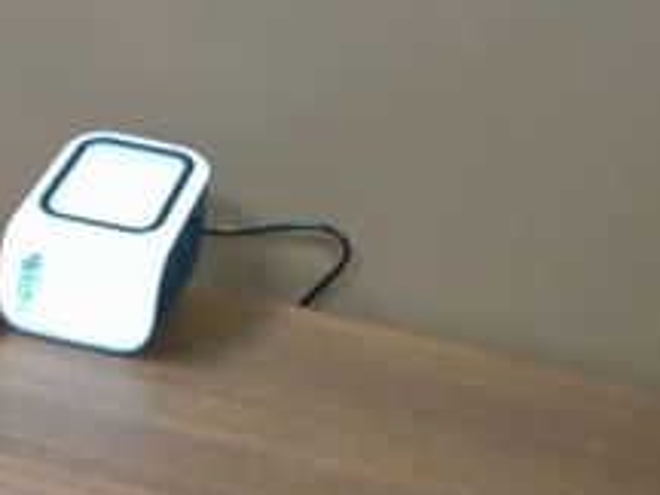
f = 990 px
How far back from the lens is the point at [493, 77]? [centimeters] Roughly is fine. 60 centimeters.
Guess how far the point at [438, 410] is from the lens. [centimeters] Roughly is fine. 54 centimeters.
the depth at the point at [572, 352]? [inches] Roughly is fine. 25 inches.
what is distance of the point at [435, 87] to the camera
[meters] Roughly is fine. 0.61 meters.
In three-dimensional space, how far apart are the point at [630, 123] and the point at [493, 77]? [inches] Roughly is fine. 3 inches.
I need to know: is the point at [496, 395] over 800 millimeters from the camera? No.
